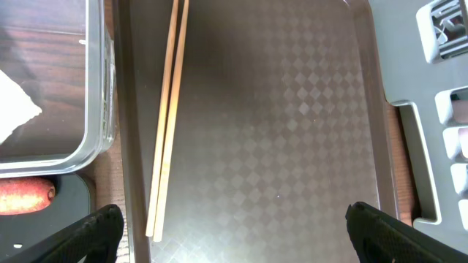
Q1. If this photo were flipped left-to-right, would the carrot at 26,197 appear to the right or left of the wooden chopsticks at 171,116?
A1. right

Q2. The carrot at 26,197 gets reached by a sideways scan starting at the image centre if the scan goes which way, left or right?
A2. left

